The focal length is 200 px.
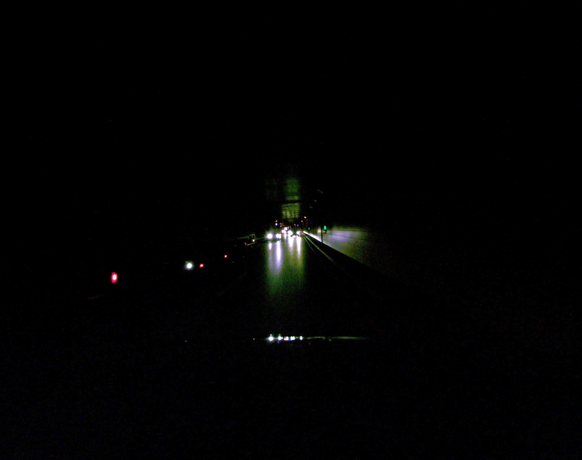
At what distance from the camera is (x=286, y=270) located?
841cm

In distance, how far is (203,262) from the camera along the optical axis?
5423mm

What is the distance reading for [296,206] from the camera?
27.6 metres

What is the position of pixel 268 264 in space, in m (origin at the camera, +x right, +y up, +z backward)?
(-1.13, -1.58, -10.00)

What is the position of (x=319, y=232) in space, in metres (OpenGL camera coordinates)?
(2.93, -0.03, -21.98)

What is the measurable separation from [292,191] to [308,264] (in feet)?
27.1

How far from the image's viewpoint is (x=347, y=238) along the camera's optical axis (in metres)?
9.51

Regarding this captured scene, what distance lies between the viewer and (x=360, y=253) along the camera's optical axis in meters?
7.53

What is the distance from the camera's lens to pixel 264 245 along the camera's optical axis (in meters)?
22.5

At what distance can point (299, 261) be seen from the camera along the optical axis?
10.6 metres

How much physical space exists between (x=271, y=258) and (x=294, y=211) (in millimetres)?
25040

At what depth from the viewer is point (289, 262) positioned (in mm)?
10249

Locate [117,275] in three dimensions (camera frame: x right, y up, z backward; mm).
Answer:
(-2377, -582, -2782)

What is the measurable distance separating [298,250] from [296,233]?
91.1ft

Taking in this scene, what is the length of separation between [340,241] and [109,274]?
32.2ft

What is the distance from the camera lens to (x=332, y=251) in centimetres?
1292
